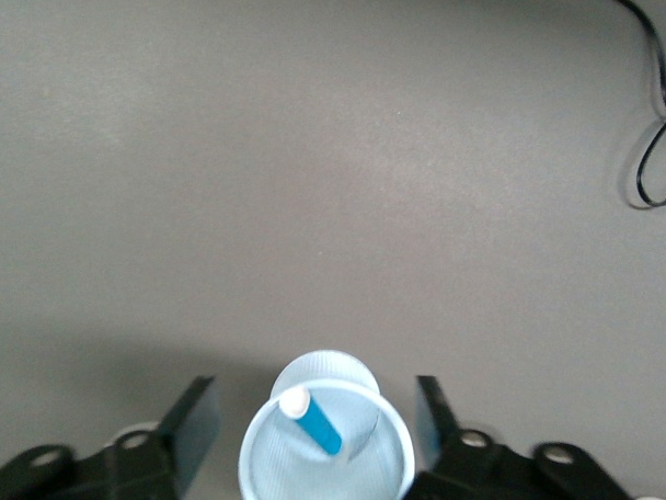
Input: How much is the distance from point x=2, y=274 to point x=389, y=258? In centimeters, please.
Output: 28.0cm
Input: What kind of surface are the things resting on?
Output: They are on a plain, smooth grey surface.
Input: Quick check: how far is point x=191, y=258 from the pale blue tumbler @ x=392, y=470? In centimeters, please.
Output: 19.5cm
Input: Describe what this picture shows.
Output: A pale blue ribbed cup with a small blue and white cylindrical object in it sits between the dark jaws of a gripper, with a black cable off to the upper right.
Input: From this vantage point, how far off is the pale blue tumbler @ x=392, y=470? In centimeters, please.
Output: 24.3cm
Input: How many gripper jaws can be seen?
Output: Two jaws
